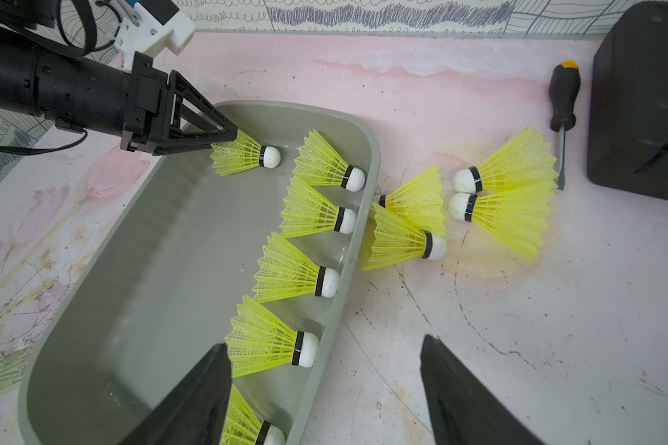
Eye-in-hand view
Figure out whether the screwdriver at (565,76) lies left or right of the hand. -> right
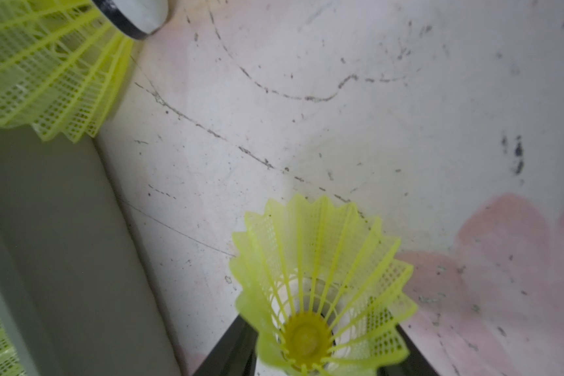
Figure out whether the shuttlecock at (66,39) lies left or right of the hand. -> left
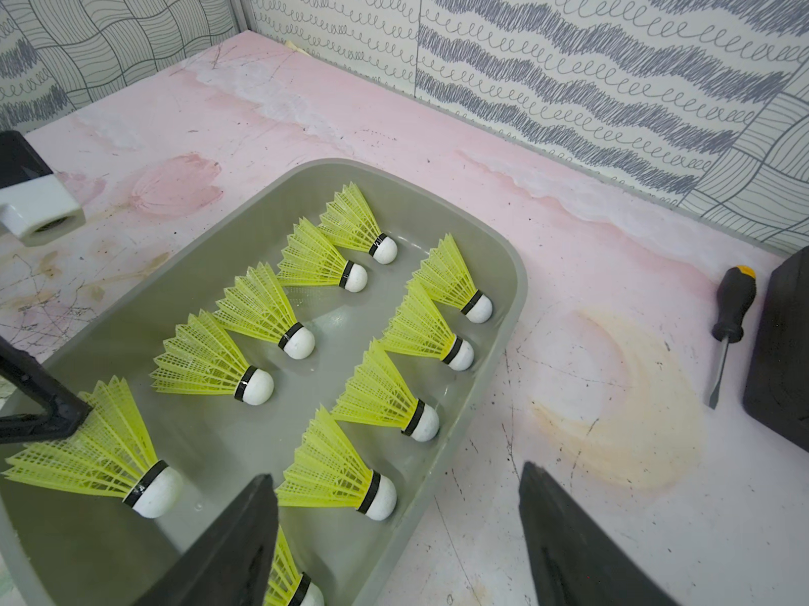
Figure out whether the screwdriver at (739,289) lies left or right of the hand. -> right
